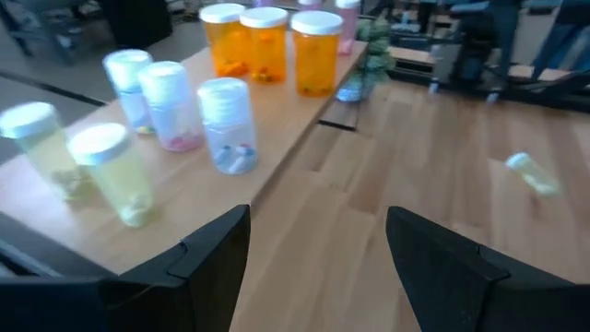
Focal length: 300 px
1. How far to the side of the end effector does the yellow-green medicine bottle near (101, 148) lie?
left: 4.2 inches
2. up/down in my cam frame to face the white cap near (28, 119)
up
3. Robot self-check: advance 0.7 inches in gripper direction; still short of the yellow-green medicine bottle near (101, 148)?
yes
